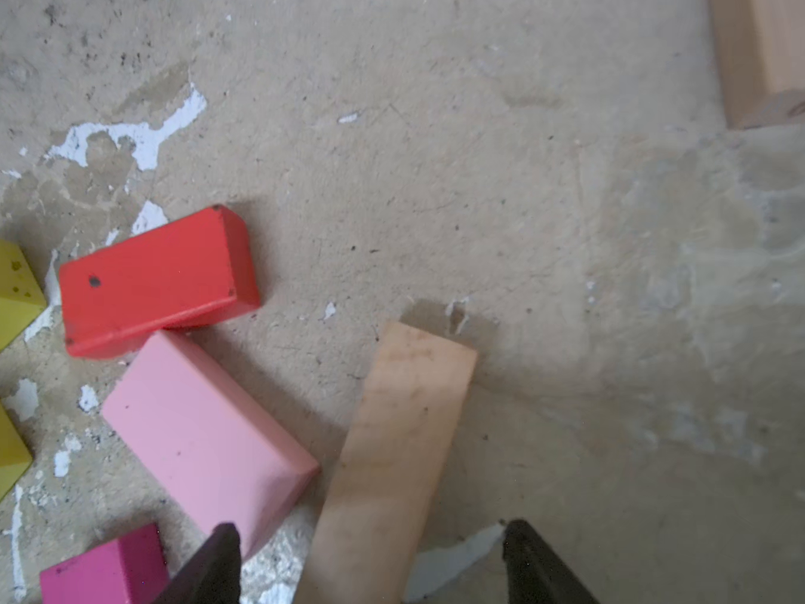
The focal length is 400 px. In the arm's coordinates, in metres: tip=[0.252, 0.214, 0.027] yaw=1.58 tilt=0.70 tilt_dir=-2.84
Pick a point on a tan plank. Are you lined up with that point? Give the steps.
Tan plank: at (386, 483)
Where the gripper would land if it went straight down: (369, 540)
Gap right in the picture ≈ 0.005 m
Gap up in the picture ≈ 0.013 m
Picture right, in the arm's axes = (cos(yaw), sin(yaw)) = (cos(1.58), sin(1.58)) = (-0.009, 1.000)
Picture up, in the arm's axes = (-sin(yaw), cos(yaw)) = (-1.000, -0.009)
Move = gap right × picture right + gap up × picture up = 0.005 × (-0.009, 1.000) + 0.013 × (-1.000, -0.009) = (-0.013, 0.005) m
New position = tip + move = (0.252, 0.214) + (-0.013, 0.005) = (0.239, 0.219) m
Distance to move = √((-0.013)² + 0.005²) = 0.014 m
Lined up (within 0.02 m)? 0.014 < 0.02, so yes
